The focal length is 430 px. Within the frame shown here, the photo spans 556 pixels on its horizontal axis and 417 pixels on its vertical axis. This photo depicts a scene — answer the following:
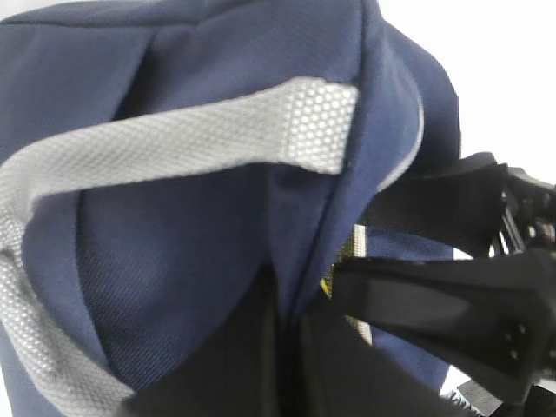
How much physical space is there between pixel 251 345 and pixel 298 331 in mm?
14

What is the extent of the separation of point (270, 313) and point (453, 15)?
0.461 metres

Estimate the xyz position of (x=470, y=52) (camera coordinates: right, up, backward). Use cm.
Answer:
(21.0, 15.5, -47.1)

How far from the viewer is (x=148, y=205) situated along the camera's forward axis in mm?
119

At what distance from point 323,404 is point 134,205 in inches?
3.18

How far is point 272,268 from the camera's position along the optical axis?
113 mm

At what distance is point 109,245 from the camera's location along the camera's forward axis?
121 mm

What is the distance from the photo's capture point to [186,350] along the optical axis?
0.125 meters

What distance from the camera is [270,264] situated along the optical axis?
0.118 m

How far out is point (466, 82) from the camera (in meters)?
0.477

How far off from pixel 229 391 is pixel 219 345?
16 mm

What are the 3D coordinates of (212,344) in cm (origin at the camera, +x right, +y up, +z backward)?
(-1.2, -2.7, -7.7)

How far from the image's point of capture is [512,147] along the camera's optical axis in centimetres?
54.0

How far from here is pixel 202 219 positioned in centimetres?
11.8

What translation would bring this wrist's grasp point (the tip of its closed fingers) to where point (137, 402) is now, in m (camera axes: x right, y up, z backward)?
(-0.021, 0.005, 0.064)

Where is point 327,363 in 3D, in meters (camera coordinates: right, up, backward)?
(0.008, -0.028, -0.071)

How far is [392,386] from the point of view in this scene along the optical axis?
0.064m
